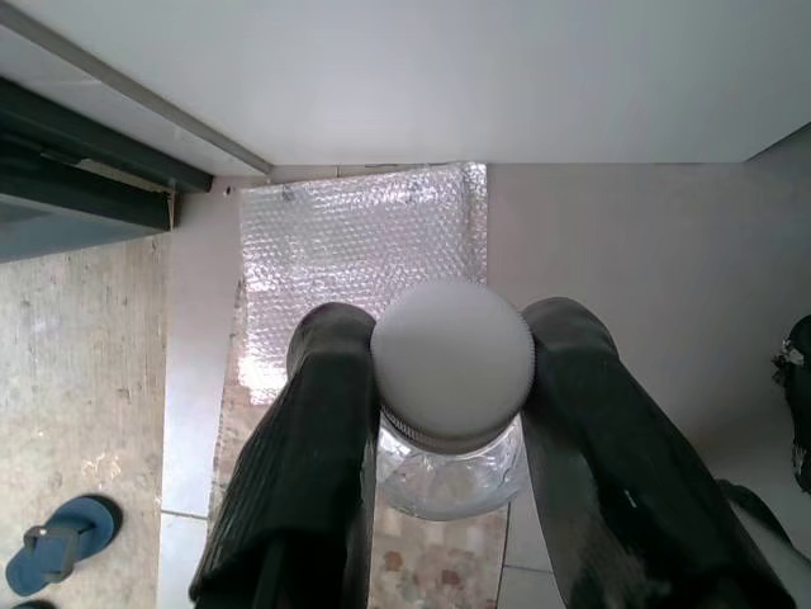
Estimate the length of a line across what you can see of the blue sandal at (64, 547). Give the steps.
True size ≈ 8.7 cm
Endpoints: (45, 521), (77, 564)
Size in pixels = √((77 - 45)² + (564 - 521)²) = 54 px
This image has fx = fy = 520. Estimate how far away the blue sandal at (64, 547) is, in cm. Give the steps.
Depth = focal length · true size / size in pixels = 520 · 8.7 / 54 = 83.8 cm
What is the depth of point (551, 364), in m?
0.076
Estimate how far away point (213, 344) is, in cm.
71.4
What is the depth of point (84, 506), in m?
0.825
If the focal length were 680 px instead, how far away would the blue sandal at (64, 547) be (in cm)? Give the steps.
Depth = focal length · true size / size in pixels = 680 · 8.7 / 54 = 109.6 cm
